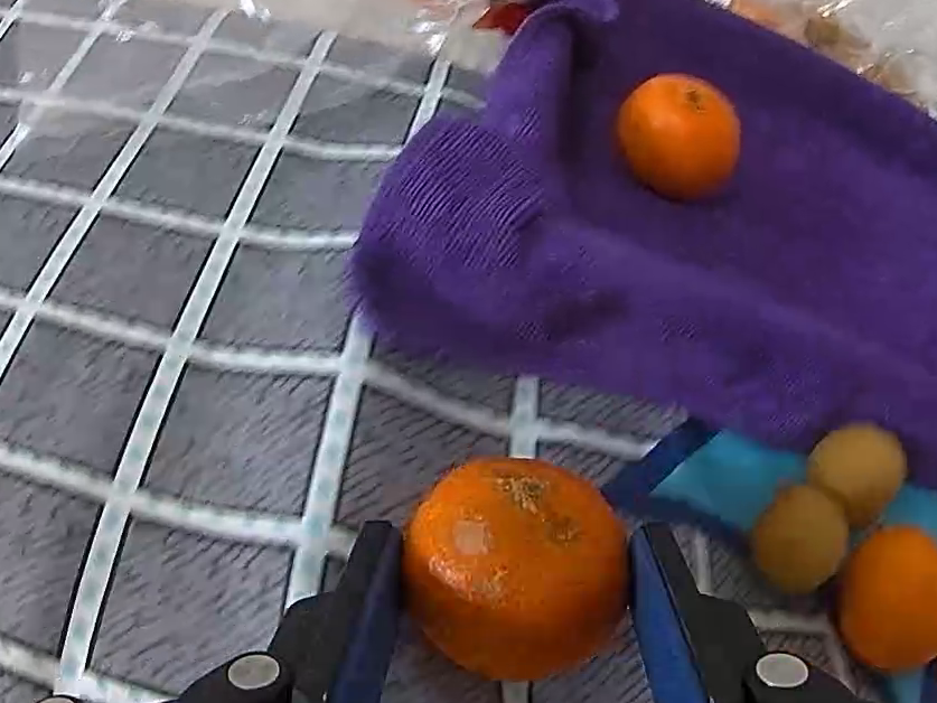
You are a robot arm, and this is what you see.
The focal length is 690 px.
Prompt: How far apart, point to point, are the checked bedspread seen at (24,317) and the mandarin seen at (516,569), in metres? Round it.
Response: The straight-line distance between the checked bedspread seen at (24,317) and the mandarin seen at (516,569) is 0.13 m.

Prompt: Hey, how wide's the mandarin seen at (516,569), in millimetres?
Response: A grasp on the mandarin seen at (516,569) requires a jaw opening of about 37 mm.

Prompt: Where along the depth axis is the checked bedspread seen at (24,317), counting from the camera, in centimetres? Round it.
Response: The checked bedspread seen at (24,317) sits 13 cm from the camera.

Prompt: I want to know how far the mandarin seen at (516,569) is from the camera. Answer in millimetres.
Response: The estimated depth of the mandarin seen at (516,569) from the camera is 101 mm.

